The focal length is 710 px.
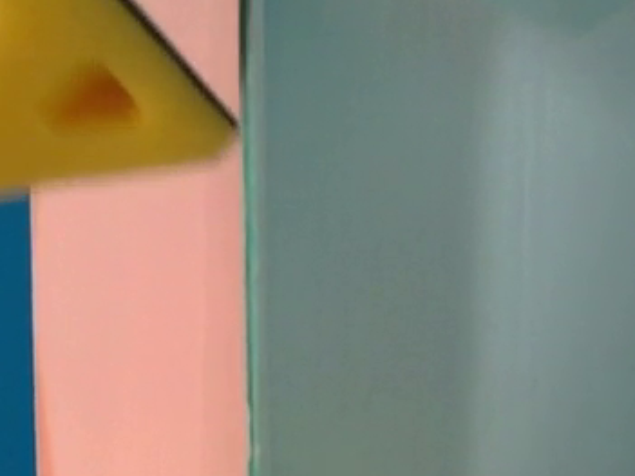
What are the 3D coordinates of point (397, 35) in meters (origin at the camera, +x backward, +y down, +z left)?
(-0.124, -0.033, -0.013)

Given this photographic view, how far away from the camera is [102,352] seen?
409mm

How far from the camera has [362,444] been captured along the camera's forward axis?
11.4 centimetres

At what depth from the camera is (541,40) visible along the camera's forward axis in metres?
0.134

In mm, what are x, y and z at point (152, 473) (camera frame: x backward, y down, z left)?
(-425, 147, 103)

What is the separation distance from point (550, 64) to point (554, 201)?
0.080 ft

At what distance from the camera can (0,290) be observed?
386 mm

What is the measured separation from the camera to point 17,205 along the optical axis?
0.386 meters

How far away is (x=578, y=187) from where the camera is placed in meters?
0.134

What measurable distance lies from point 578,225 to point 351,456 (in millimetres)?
59

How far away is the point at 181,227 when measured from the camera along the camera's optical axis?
1.377ft

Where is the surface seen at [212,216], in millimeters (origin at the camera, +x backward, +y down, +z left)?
(-426, -12, 63)

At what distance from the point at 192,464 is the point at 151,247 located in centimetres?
14.0

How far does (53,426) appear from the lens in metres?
0.402

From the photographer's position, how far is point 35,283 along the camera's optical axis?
0.393 meters

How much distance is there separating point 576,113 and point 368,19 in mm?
43
